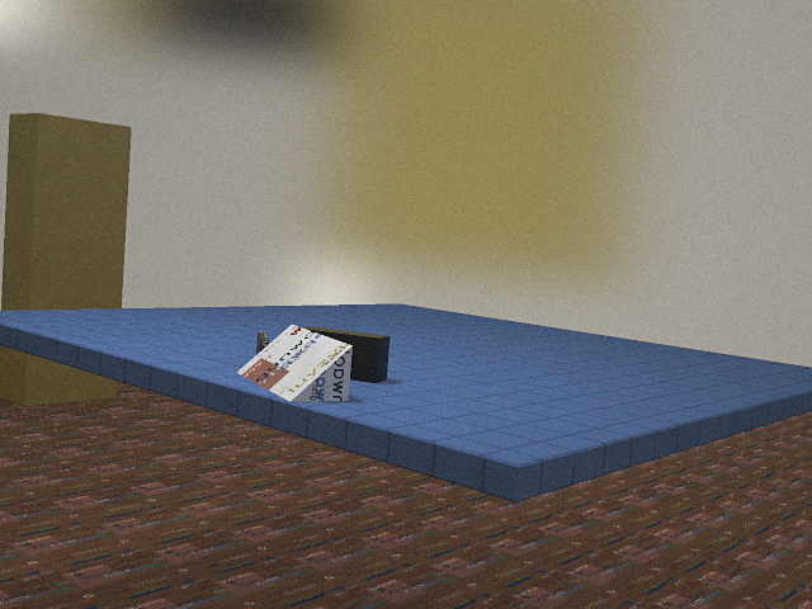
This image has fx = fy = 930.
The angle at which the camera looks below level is 5°.
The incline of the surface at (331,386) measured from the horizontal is 90°.
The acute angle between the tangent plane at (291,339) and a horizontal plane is 42°.
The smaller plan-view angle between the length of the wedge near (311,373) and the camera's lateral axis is 61°.
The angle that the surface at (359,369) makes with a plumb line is 0°.
